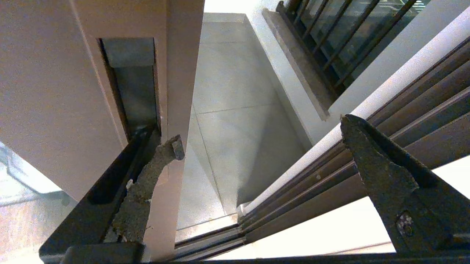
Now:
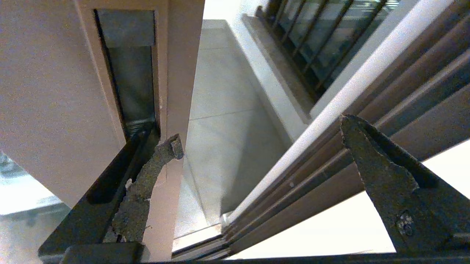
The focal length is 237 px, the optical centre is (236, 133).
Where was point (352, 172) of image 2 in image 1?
hidden
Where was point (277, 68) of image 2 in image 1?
[297, 64]
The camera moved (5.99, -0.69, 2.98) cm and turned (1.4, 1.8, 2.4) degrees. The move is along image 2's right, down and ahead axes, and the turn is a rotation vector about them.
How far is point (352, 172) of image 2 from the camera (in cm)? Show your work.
Match in image 1: hidden, so can't triangulate
Estimated depth ~ 39.7 cm
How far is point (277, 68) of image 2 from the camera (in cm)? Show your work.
Match in image 1: (297, 64)
Lens distortion: small
Corrected for the turn = (297, 64) rotated by (-1.4, -1.8, -2.4) degrees = (286, 68)
Shift in x = 286 - 277 = 9 px, too small to triangulate
Estimated depth ~ 143.2 cm
